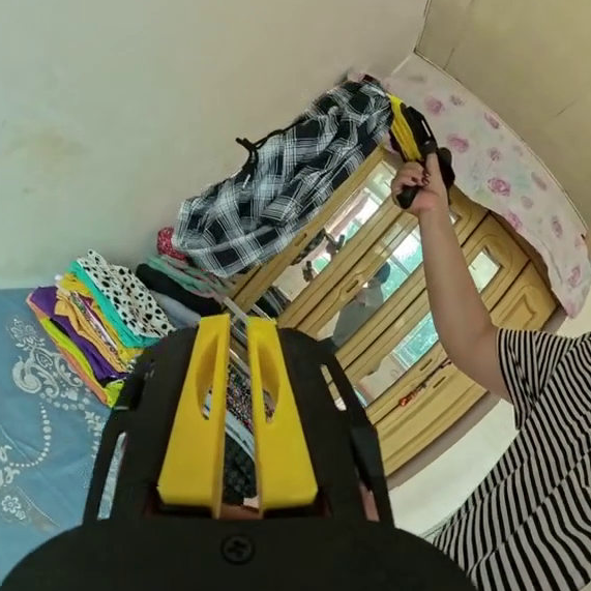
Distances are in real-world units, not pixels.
> distance from pixel (6, 227) to pixel (7, 141)? Roughly is fine. Don't use digits.
Two hundred eighty-three millimetres
> How far does the camera sit from pixel (137, 555)? Roughly is fine. Don't use digits.
Thirty-five millimetres
> So how far away from us is pixel (6, 227) in this picture? Roughly is fine. Don't use digits.
Five hundred ninety-four millimetres
> Tell me the distance between the camera and pixel (79, 358). Roughly is fine. Don't use digits.
Seven hundred eight millimetres
